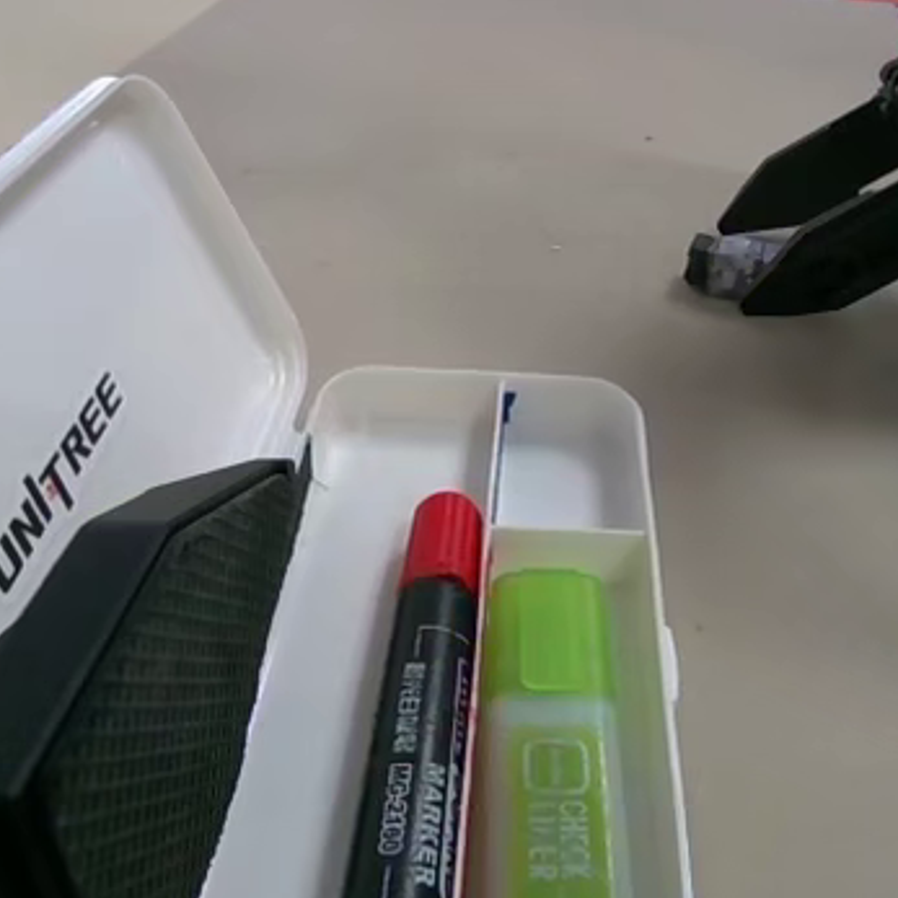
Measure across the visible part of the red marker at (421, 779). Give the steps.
Actual size ≈ 1.8 cm
Opposite edges: (367, 769), (462, 787)
Size in pixels = √((462 - 367)² + (787 - 769)²) = 97 px
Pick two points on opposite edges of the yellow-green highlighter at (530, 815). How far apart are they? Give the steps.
Actual size ≈ 2.6 cm
Opposite edges: (479, 819), (621, 808)
Size in pixels = √((621 - 479)² + (819 - 808)²) = 142 px
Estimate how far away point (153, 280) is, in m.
0.22
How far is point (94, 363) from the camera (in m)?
0.19
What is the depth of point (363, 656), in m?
0.22
